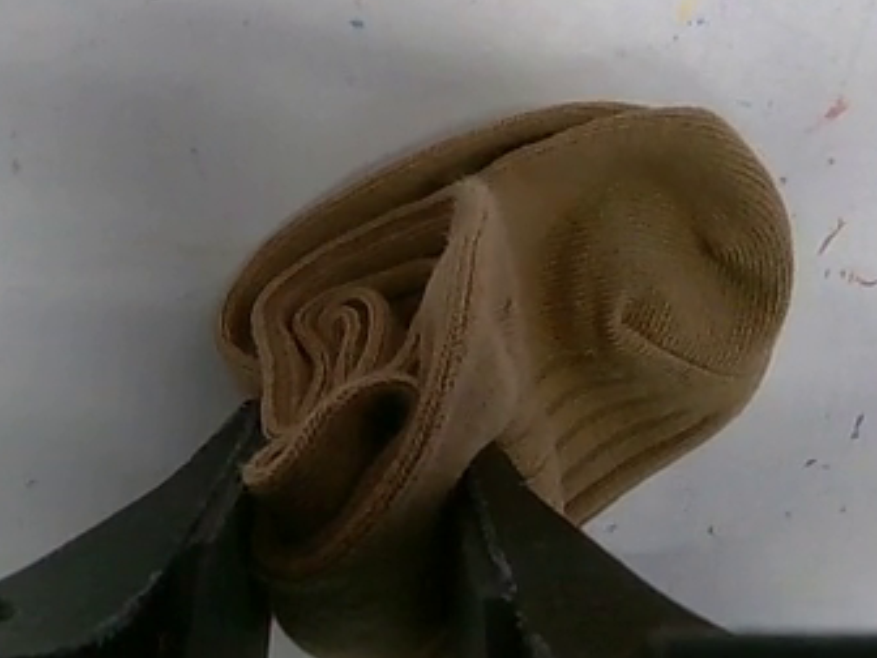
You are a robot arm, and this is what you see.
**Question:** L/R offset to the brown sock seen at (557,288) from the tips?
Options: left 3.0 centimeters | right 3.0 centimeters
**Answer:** right 3.0 centimeters

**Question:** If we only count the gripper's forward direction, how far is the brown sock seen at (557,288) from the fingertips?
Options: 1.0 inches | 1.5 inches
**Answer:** 1.0 inches

